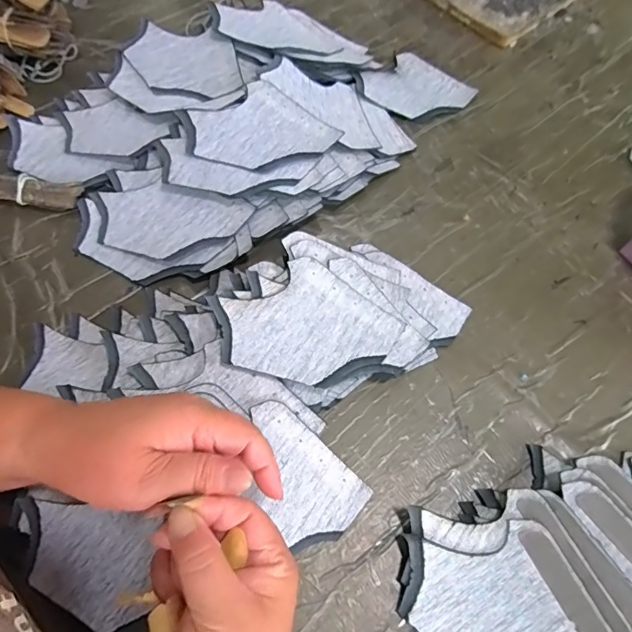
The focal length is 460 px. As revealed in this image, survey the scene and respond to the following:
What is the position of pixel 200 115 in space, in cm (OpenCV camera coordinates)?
(-10.8, -18.7, 42.9)

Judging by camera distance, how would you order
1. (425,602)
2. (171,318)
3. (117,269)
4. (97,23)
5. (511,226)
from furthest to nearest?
(97,23), (511,226), (117,269), (171,318), (425,602)

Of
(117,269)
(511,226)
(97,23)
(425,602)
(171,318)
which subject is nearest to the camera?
(425,602)

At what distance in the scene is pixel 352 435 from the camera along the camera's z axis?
35.5 centimetres

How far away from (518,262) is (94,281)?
38.2cm

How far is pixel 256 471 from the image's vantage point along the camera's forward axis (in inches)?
10.44

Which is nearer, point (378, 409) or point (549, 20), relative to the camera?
point (378, 409)

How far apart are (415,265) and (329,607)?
28.1 cm

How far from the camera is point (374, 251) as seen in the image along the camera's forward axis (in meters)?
0.418

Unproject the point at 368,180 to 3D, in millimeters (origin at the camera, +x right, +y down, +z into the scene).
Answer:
(52, -135, 458)

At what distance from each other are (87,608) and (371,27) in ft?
2.108

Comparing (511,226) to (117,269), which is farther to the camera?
(511,226)

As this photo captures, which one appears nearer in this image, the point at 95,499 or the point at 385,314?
the point at 95,499

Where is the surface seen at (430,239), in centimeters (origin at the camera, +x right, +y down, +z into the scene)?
(10.9, -7.3, 43.7)

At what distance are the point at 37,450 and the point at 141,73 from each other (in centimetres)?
38.5

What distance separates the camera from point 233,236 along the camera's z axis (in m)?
0.399

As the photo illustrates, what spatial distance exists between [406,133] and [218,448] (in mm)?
386

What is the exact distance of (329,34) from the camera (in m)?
0.538

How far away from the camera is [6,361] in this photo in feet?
1.186

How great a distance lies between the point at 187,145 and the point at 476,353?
314 millimetres

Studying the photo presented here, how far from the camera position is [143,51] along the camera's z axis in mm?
473

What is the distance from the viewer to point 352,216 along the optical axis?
444mm

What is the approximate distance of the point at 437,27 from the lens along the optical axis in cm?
57.4
